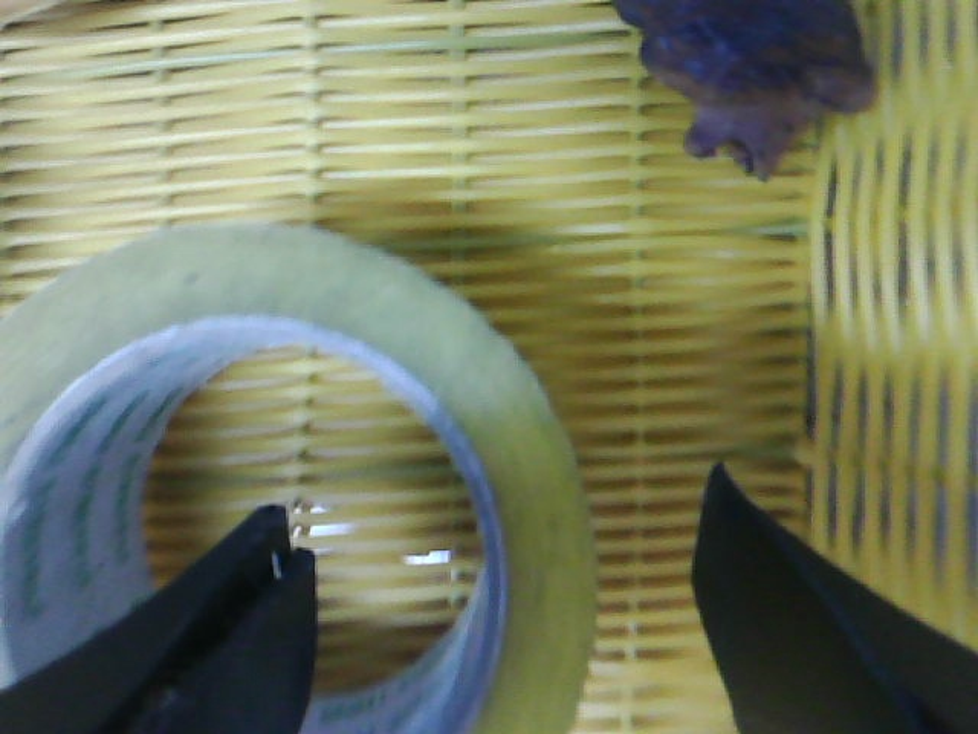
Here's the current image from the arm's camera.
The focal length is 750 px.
Is my end effector aligned on the yellow basket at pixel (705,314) inside 1 in? (yes/no)

no

Quick sanity check: is the tape closer than 1 in to the end effector tips? (yes/no)

no

how far forward along the gripper's axis is the yellow basket relative to the finger tips
Report lengths in inches.

2.3 in

